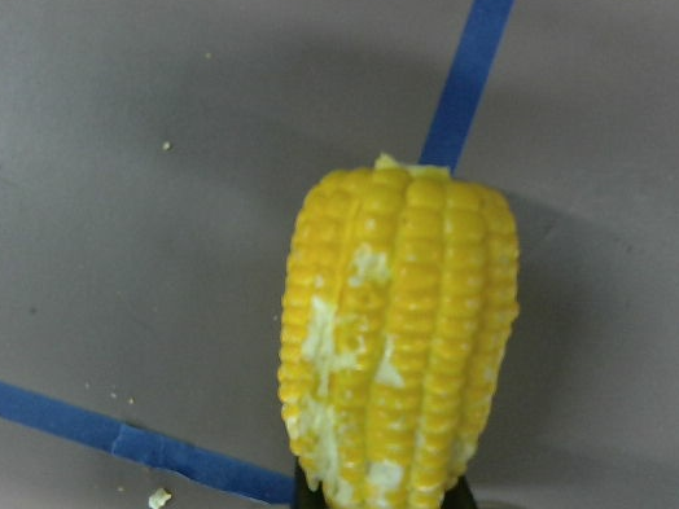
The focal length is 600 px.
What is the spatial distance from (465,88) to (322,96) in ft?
0.12

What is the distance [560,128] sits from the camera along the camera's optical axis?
0.16 meters

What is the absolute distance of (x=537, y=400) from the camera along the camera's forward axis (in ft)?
0.54

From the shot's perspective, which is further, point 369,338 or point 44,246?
point 44,246

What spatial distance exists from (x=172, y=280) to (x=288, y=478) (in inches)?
2.52

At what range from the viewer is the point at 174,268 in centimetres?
16.3

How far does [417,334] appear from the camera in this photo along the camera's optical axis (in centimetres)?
11.2

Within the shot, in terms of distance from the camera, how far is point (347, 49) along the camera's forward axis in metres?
0.16

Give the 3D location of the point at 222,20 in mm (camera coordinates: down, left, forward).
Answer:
(-62, 31, 159)

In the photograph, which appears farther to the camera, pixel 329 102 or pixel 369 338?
pixel 329 102

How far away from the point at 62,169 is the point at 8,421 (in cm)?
7.2

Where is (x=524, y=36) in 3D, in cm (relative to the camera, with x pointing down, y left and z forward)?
(-5.7, -4.8, 15.9)

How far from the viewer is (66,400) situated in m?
0.17

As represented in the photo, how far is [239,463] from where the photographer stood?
0.17 m

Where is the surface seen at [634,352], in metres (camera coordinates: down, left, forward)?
(0.027, -0.080, 0.165)

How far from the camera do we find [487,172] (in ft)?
0.53

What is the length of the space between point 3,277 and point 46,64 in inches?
2.33

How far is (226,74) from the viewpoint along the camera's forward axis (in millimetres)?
159

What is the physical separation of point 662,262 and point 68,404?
0.549 ft

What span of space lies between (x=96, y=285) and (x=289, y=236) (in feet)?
0.18
